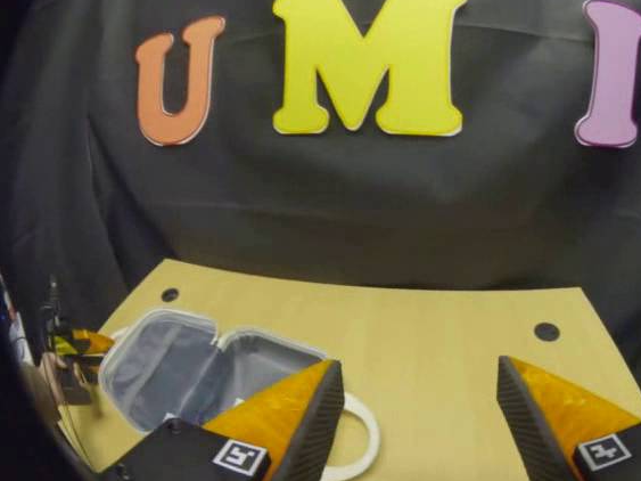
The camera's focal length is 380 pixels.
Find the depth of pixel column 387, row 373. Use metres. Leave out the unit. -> 0.579
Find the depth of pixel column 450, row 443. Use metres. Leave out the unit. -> 0.429
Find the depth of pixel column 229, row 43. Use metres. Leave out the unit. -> 0.629
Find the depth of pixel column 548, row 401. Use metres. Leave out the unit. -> 0.099
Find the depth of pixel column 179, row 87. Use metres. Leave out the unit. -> 0.706
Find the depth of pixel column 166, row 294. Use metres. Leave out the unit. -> 0.829
